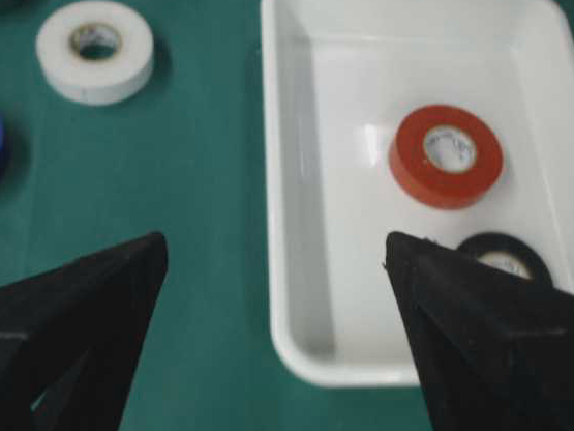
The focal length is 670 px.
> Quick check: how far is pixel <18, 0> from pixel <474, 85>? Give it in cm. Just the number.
33.2
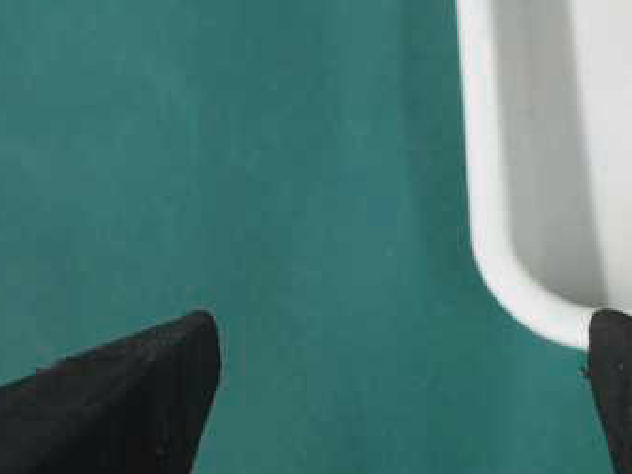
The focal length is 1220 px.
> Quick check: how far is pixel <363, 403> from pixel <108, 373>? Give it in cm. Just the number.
20.2
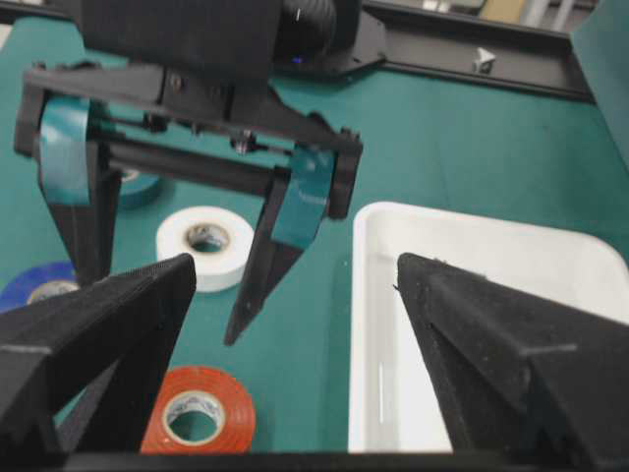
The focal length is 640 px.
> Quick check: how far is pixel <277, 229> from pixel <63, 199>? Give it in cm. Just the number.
7.9
